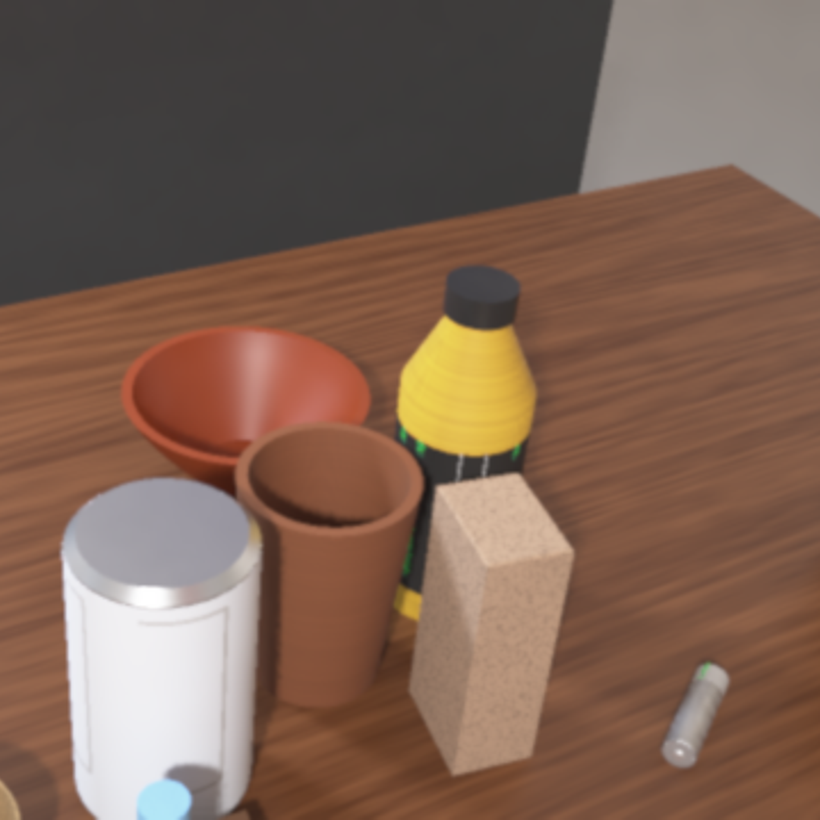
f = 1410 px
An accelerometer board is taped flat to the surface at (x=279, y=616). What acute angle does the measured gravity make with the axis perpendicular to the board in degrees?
85
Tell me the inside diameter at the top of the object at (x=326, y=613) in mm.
63
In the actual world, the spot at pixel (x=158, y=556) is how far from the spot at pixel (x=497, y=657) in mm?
138
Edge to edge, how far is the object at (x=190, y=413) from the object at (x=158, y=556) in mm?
105
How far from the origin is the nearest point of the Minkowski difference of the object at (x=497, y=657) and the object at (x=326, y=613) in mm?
7
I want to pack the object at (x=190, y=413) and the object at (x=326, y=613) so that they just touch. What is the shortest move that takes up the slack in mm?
45
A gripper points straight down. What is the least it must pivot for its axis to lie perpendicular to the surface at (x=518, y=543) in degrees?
0
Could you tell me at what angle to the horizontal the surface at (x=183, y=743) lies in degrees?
90
